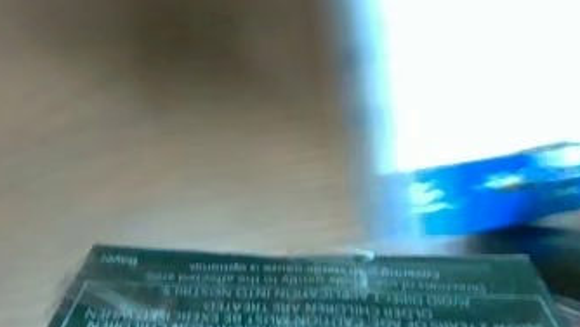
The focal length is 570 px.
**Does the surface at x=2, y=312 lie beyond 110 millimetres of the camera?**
Yes

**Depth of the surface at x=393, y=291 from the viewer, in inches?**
About 2.7 inches

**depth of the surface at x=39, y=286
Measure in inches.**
About 9.1 inches

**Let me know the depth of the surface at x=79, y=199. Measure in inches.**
About 9.2 inches

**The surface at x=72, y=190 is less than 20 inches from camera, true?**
Yes

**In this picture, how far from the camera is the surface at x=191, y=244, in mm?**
About 243 millimetres

